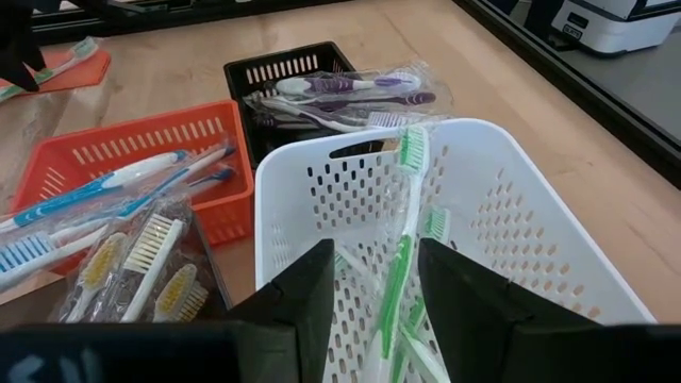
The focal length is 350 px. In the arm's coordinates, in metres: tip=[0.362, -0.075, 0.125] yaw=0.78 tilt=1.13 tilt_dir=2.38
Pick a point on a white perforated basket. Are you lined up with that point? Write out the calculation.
White perforated basket: pixel (511, 202)
Spot straight below the gripper: (373, 339)
Offset right in the image ~ 0.084 m
Offset up in the image ~ 0.072 m
Image right, in the arm's axes = (cos(yaw), sin(yaw)) = (cos(0.78), sin(0.78)) = (0.711, 0.703)
Image up, in the arm's axes = (-sin(yaw), cos(yaw)) = (-0.703, 0.711)
Move = offset right * image right + offset up * image up = 0.084 * (0.711, 0.703) + 0.072 * (-0.703, 0.711) = (0.009, 0.110) m
Goal = tip + move = (0.362, -0.075) + (0.009, 0.110) = (0.371, 0.035) m
Length of the move = sqrt(0.009**2 + 0.110**2) = 0.110 m
Lined up (within 0.02 m)? 0.110 >= 0.02, so no
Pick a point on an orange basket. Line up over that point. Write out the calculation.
Orange basket: pixel (127, 149)
Spot straight below the gripper: (373, 339)
Offset right in the image ~ -0.192 m
Offset up in the image ~ 0.159 m
Image right, in the arm's axes = (cos(yaw), sin(yaw)) = (cos(0.78), sin(0.78)) = (0.711, 0.703)
Image up, in the arm's axes = (-sin(yaw), cos(yaw)) = (-0.703, 0.711)
Move = offset right * image right + offset up * image up = -0.192 * (0.711, 0.703) + 0.159 * (-0.703, 0.711) = (-0.248, -0.022) m
Goal = tip + move = (0.362, -0.075) + (-0.248, -0.022) = (0.114, -0.097) m
Length of the move = sqrt((-0.248)**2 + (-0.022)**2) = 0.249 m
Lined up before the move (within 0.02 m)? 0.249 >= 0.02, so no
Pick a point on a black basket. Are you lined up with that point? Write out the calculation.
Black basket: pixel (266, 72)
Spot straight below the gripper: (373, 339)
Offset right in the image ~ -0.091 m
Offset up in the image ~ 0.263 m
Image right, in the arm's axes = (cos(yaw), sin(yaw)) = (cos(0.78), sin(0.78)) = (0.711, 0.703)
Image up, in the arm's axes = (-sin(yaw), cos(yaw)) = (-0.703, 0.711)
Move = offset right * image right + offset up * image up = -0.091 * (0.711, 0.703) + 0.263 * (-0.703, 0.711) = (-0.250, 0.123) m
Goal = tip + move = (0.362, -0.075) + (-0.250, 0.123) = (0.112, 0.048) m
Length of the move = sqrt((-0.250)**2 + 0.123**2) = 0.279 m
Lined up (within 0.02 m)? 0.279 >= 0.02, so no
